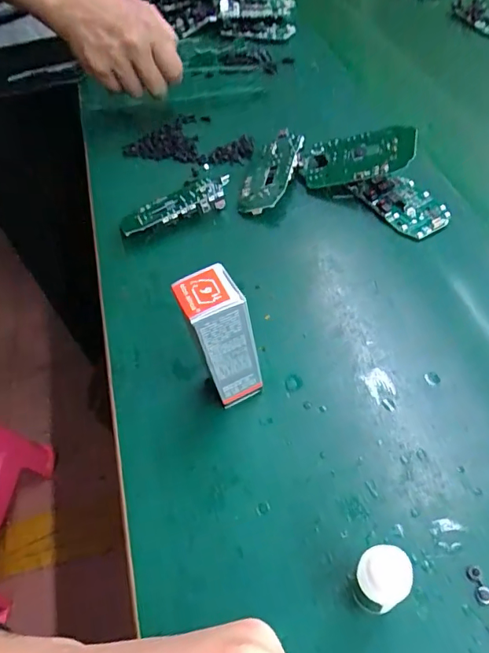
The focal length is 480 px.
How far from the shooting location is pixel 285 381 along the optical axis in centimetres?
30.6

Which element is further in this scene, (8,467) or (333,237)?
(8,467)

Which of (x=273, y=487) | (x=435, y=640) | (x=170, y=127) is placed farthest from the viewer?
(x=170, y=127)

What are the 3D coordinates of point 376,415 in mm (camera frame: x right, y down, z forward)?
(79, 53, 286)

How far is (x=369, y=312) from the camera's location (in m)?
0.330

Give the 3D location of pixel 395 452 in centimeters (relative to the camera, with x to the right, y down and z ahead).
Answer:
(8.5, 7.1, 27.0)

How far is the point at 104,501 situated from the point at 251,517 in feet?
2.891

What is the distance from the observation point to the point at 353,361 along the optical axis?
0.307 meters

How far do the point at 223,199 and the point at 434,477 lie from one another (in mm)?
267

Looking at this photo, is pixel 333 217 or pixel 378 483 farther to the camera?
pixel 333 217

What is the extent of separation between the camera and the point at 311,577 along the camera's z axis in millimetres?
238

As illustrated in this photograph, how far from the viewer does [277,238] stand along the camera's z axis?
0.381 metres

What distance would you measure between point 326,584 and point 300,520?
3.3 centimetres

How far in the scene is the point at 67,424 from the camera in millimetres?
1076

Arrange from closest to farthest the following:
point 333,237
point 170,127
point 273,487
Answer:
point 273,487 < point 333,237 < point 170,127

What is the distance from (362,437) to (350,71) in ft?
1.639

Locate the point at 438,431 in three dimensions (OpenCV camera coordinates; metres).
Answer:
(0.110, 0.060, 0.273)

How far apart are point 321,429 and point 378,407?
0.037 meters

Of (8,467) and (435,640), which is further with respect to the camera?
(8,467)

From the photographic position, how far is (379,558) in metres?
0.193

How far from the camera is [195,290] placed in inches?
9.19

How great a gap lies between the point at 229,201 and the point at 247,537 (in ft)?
0.881

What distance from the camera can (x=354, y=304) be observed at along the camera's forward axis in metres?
0.336
